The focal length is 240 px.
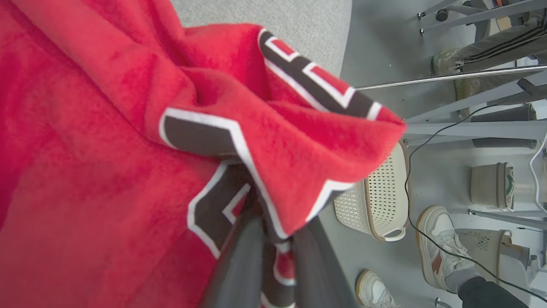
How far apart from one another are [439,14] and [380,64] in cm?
71.6

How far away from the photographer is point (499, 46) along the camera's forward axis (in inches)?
45.74

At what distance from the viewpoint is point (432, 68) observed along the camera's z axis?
1.316m

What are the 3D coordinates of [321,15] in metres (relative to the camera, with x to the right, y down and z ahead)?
(0.049, -0.141, 0.238)

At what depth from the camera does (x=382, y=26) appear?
1073 millimetres

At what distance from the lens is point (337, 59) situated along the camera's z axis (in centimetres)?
25.6

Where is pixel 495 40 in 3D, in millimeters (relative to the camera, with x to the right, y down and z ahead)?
(1128, -578, 1161)

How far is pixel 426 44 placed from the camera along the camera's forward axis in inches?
50.94

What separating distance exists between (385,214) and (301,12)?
0.633m

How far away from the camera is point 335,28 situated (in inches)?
10.01

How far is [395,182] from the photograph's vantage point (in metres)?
0.706

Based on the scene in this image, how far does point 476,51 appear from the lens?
1.240 meters

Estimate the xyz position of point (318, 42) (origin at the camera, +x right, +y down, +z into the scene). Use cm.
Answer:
(4.5, -11.1, 23.3)

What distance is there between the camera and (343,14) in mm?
267
